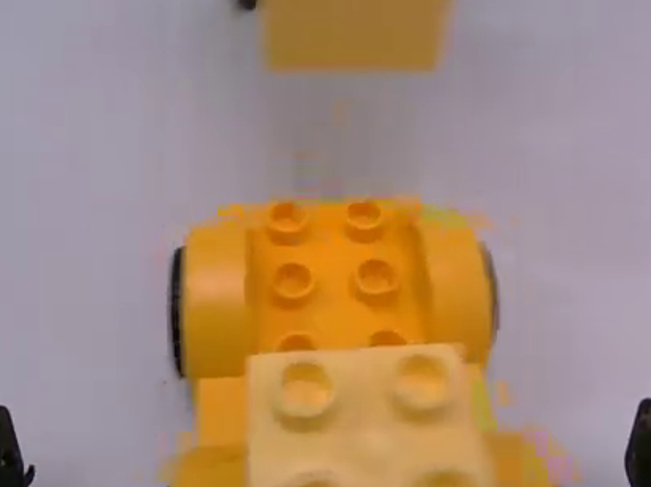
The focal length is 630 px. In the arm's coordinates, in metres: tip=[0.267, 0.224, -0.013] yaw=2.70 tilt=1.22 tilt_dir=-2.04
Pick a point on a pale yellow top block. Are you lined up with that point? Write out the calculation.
Pale yellow top block: pixel (370, 465)
Where the gripper would land, going straight down: (325, 438)
Offset right in the picture ≈ 0.005 m
Offset up in the picture ≈ -0.009 m
Picture right, in the arm's axes = (cos(yaw), sin(yaw)) = (cos(2.70), sin(2.70)) = (-0.904, 0.427)
Picture up, in the arm's axes = (-sin(yaw), cos(yaw)) = (-0.427, -0.904)
Move = offset right * picture right + offset up * picture up = 0.005 * (-0.904, 0.427) + (-0.009) * (-0.427, -0.904) = (-0.001, 0.010) m
Target = tip + move = (0.267, 0.224) + (-0.001, 0.010) = (0.266, 0.234) m
Length of the move = sqrt((-0.001)^2 + 0.010^2) = 0.010 m
Lined up (within 0.02 m)? 0.010 < 0.02, so yes
